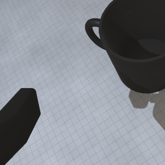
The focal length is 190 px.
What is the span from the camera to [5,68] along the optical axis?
14.59 inches

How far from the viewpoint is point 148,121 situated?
0.803ft

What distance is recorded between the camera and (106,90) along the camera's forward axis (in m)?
0.282

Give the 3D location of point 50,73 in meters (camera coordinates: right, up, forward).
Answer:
(-0.053, 0.016, 0.331)

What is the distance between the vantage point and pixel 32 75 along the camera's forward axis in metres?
0.343

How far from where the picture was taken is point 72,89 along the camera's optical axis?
0.304 metres

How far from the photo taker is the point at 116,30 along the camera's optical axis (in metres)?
0.243

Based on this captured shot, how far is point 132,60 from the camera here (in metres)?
0.174

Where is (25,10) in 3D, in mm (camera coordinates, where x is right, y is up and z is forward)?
(-114, 148, 409)

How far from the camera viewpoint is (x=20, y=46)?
14.84 inches

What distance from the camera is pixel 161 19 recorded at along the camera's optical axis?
0.754ft

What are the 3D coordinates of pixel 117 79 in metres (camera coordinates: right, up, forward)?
(0.054, 0.005, 0.282)
